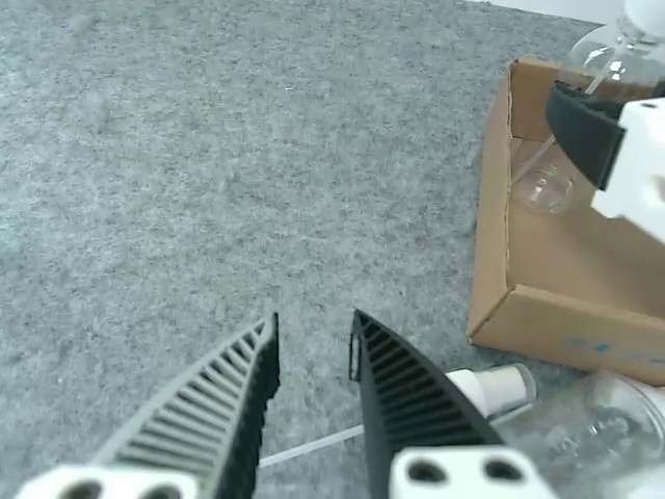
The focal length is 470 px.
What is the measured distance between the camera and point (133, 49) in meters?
0.377

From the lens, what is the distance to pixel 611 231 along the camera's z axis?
0.998 ft

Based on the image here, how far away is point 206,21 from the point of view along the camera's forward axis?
1.305 feet

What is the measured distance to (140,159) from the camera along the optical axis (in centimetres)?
31.8

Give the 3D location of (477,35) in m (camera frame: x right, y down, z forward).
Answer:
(0.124, -0.188, 0.406)

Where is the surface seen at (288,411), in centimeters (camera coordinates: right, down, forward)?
(-2.3, 7.9, 23.5)

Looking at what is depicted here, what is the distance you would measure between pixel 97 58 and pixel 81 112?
0.060m

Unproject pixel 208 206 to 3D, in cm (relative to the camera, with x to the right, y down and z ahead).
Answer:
(-8.0, -3.1, 29.9)

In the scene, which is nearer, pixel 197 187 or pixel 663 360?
pixel 663 360

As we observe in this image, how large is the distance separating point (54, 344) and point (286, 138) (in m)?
0.190

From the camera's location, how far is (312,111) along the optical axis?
346mm

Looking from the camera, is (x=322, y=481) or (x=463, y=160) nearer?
(x=322, y=481)

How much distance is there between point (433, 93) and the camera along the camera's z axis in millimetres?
365

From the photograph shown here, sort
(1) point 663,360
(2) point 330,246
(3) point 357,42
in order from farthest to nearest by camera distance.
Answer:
1. (3) point 357,42
2. (2) point 330,246
3. (1) point 663,360

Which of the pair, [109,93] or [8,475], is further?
[109,93]

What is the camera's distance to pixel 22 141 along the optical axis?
0.325 meters

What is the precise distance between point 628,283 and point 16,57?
0.472 m

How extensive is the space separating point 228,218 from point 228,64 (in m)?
0.151

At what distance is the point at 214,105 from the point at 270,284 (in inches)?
6.20

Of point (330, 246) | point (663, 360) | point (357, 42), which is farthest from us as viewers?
point (357, 42)

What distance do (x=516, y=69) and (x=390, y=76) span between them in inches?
4.07

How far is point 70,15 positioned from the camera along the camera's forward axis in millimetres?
403

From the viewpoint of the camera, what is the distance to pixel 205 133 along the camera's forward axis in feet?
1.087
